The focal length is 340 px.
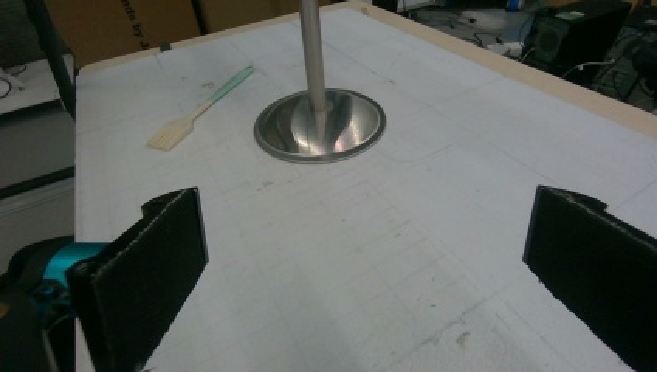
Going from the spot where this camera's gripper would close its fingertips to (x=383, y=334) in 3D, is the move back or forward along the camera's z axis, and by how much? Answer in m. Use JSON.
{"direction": "forward", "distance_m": 0.089}

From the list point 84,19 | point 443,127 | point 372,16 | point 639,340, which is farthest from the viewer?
point 84,19

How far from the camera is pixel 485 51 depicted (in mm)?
493

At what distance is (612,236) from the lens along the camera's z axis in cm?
6.9

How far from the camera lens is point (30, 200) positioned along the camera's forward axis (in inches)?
46.53

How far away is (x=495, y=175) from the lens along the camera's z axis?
0.966 feet

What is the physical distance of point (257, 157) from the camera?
340 millimetres

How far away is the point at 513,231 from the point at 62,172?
155.5 cm

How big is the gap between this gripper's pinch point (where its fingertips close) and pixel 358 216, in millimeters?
161

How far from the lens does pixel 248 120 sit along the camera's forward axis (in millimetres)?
392

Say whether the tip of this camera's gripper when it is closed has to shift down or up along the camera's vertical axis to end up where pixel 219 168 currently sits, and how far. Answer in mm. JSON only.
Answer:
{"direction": "up", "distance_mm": 26}

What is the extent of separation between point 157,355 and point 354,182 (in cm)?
19.4

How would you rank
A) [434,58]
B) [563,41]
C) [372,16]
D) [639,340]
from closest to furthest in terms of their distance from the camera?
1. [639,340]
2. [434,58]
3. [372,16]
4. [563,41]

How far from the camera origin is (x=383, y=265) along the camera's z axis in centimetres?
23.7

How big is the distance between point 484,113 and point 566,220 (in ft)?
1.06

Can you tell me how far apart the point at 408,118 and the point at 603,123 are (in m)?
0.19

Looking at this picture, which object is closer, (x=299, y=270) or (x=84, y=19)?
(x=299, y=270)

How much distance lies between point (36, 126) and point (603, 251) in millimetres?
2070

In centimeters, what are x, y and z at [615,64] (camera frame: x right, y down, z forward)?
(113.8, -48.2, 131.9)

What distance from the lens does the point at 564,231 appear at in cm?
8.0

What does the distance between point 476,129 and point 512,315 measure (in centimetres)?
20.4

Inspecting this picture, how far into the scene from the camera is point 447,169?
1.005ft

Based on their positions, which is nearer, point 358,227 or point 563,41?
point 358,227

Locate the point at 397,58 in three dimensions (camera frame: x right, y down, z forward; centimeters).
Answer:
(10.2, -18.7, 48.9)

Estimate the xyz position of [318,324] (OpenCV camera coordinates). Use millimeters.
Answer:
(-6, 86, 209)

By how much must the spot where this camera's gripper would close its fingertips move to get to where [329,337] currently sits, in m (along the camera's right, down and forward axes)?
(-0.008, 0.083, 0.091)

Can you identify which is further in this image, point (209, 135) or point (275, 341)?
point (209, 135)
